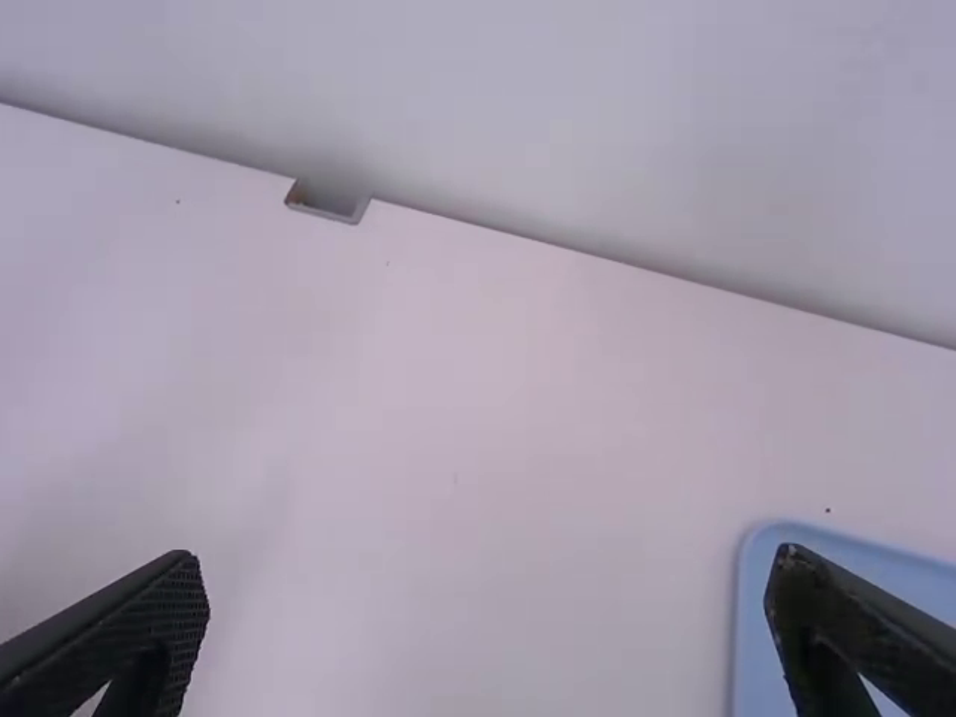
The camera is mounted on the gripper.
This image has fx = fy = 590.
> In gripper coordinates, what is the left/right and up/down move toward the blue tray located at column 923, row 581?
Right: 28.3 cm, down: 21.4 cm
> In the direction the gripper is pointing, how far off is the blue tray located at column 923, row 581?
20.5 cm
